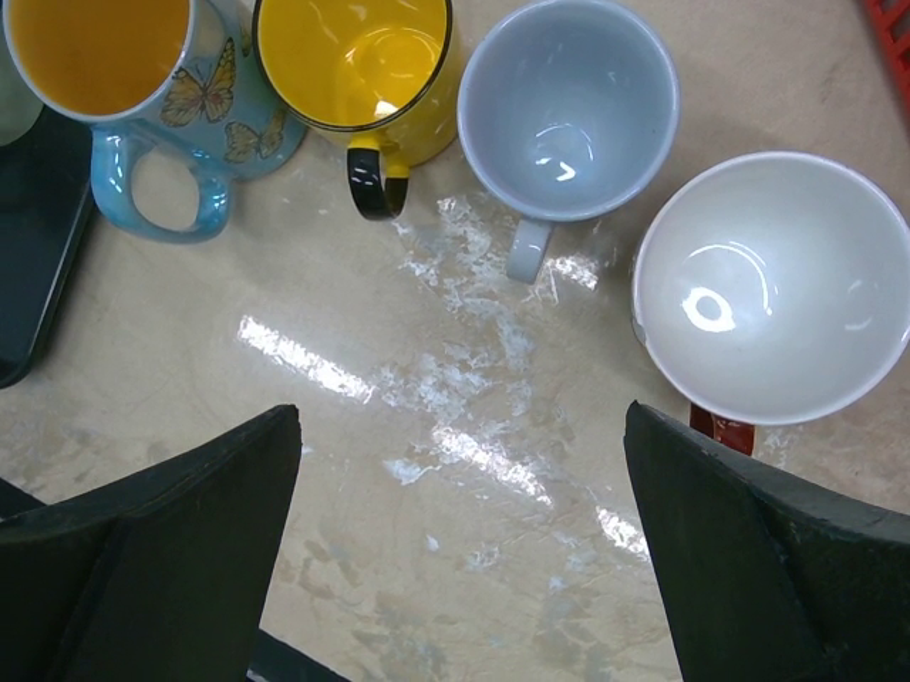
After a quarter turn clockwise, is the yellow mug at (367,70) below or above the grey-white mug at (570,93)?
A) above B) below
A) above
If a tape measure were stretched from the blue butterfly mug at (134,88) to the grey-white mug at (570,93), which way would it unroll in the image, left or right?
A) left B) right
B) right
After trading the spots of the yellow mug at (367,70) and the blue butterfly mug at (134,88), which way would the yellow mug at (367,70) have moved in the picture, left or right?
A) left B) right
A) left
